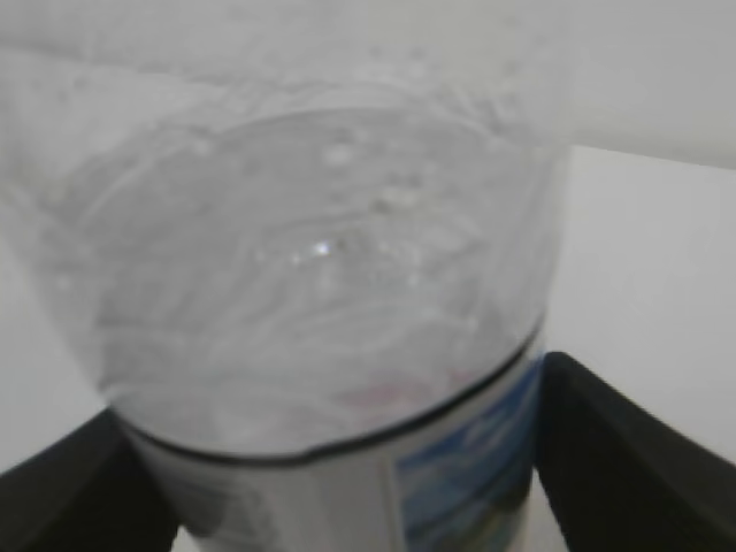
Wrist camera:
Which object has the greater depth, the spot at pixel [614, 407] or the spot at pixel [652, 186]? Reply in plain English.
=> Of the spot at pixel [614, 407] and the spot at pixel [652, 186], the one sitting further away is the spot at pixel [652, 186].
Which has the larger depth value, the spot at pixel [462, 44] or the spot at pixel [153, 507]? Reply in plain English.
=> Of the two, the spot at pixel [462, 44] and the spot at pixel [153, 507], the farther is the spot at pixel [462, 44].
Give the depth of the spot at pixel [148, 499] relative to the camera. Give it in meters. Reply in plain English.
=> The camera is separated from the spot at pixel [148, 499] by 0.093 m.
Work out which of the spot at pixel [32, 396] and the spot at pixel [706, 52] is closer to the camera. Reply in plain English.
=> Weighing the spot at pixel [32, 396] against the spot at pixel [706, 52] for camera distance, the nearer is the spot at pixel [32, 396].
